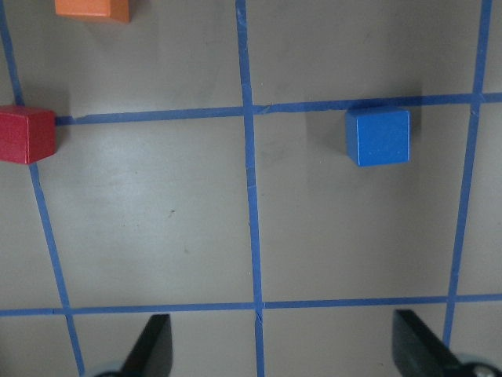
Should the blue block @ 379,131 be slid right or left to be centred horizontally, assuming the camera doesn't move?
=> left
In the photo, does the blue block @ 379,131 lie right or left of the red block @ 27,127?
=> right
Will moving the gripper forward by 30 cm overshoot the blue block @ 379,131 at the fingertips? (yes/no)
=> yes
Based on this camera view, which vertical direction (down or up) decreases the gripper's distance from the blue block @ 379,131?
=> up
